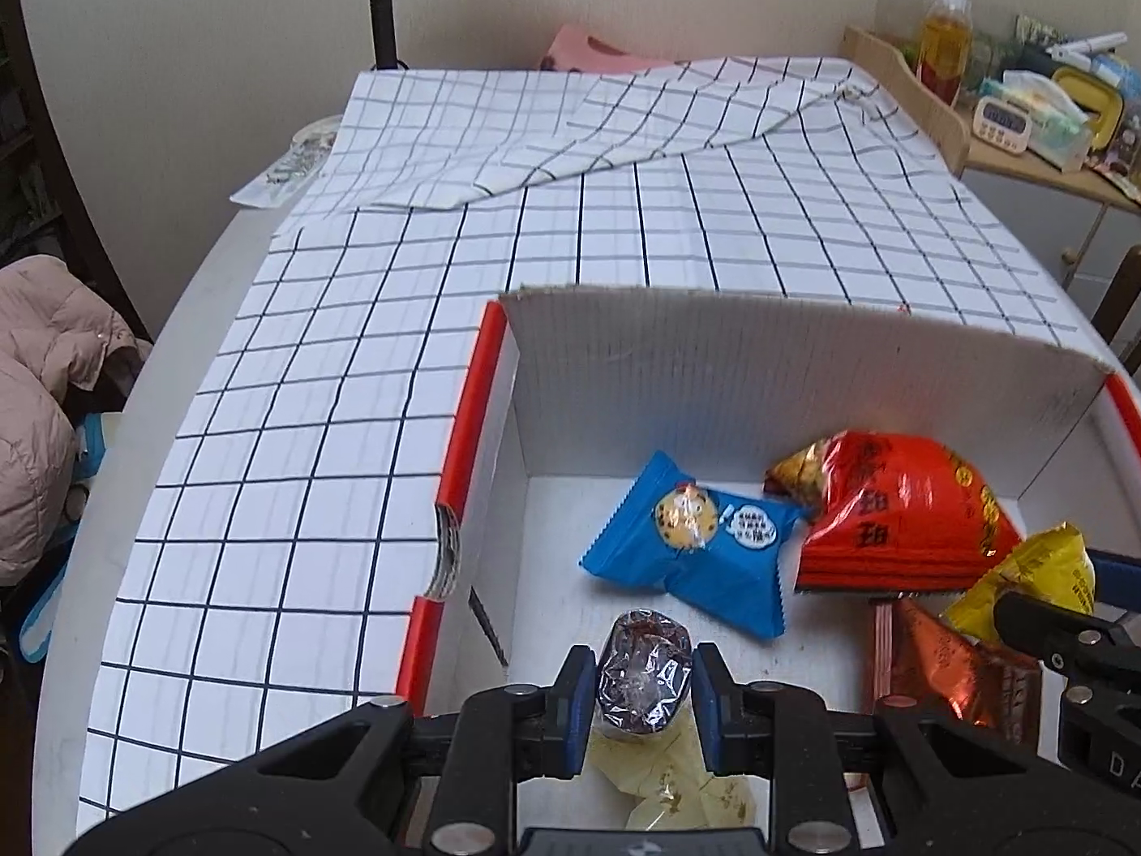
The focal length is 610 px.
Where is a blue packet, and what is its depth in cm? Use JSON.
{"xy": [690, 546], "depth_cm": 23.6}
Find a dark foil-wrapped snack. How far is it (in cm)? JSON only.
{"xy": [641, 680], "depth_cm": 14.9}
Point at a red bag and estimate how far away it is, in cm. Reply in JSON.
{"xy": [892, 518], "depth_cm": 21.1}
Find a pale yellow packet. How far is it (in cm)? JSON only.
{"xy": [672, 785], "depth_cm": 17.3}
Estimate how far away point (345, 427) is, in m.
0.31
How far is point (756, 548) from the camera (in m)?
0.24
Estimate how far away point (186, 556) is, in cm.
25.8
